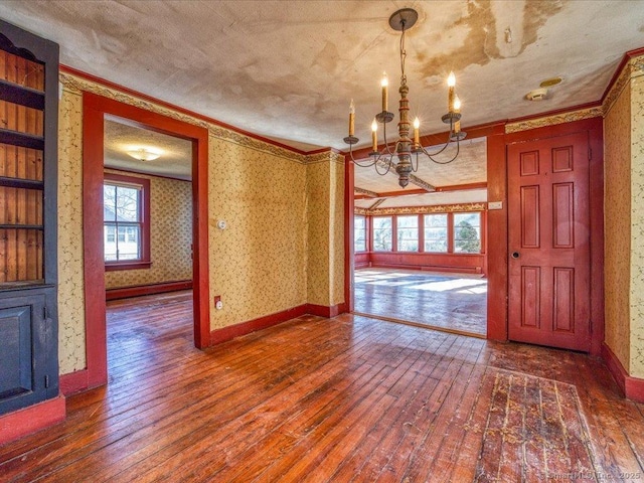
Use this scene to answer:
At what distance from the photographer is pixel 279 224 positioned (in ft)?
14.1

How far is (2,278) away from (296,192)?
10.7ft

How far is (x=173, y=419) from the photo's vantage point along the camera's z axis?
2008 mm

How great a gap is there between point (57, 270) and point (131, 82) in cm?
163

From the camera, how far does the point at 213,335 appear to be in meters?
3.40

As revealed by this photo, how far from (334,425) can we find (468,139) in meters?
3.50

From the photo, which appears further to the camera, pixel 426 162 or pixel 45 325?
pixel 426 162

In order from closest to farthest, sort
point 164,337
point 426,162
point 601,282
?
1. point 601,282
2. point 164,337
3. point 426,162

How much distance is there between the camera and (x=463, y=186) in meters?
7.91

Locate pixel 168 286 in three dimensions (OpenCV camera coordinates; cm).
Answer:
(-338, 99, 663)

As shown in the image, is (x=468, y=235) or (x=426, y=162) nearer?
(x=426, y=162)

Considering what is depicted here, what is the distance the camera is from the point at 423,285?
25.0 feet

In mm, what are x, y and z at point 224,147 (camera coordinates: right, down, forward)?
(-1147, -1112, 3553)

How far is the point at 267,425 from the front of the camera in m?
1.94

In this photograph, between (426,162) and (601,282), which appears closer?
(601,282)

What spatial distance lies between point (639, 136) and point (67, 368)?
4.63m

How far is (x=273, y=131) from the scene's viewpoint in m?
3.75

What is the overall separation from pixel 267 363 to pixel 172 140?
11.0ft

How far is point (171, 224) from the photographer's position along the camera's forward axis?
6852 millimetres

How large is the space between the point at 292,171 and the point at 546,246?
332 centimetres

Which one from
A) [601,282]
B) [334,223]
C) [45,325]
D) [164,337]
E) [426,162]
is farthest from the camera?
[426,162]

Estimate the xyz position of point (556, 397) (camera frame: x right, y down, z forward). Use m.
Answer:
(1.76, 1.17, 2.25)

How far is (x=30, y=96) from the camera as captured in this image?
1.99 m
